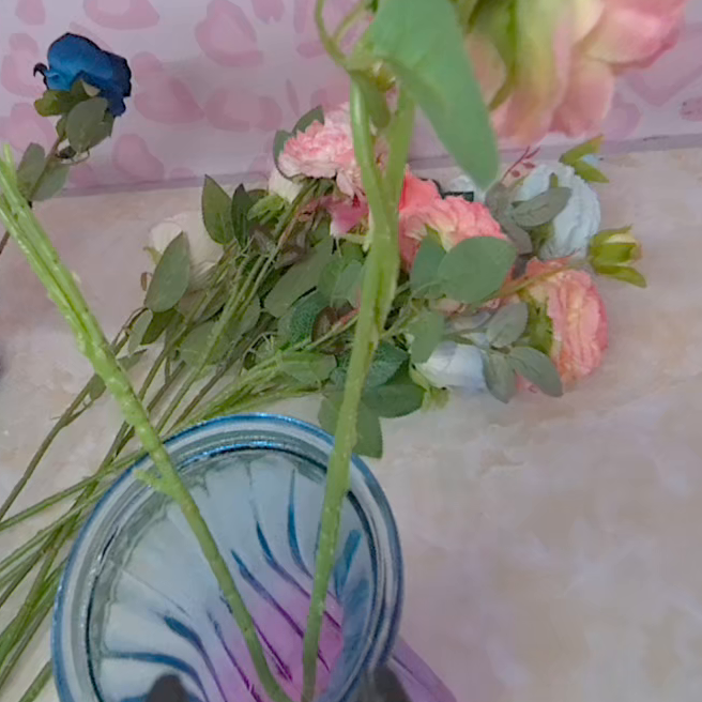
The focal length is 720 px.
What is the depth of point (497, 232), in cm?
43.8
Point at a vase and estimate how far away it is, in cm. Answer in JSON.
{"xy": [142, 622], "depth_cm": 21.9}
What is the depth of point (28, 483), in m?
0.53
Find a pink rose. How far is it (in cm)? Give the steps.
Location: (564, 295)
Edges: (552, 271), (595, 370)
Apparent span = √((595 - 552)² + (370 - 271)²) = 108 px
Actual span ≈ 5.9 cm
Distance = focal length × actual span / apparent span = 720 × 5.9 / 108 = 39.3 cm
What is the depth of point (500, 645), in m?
0.37
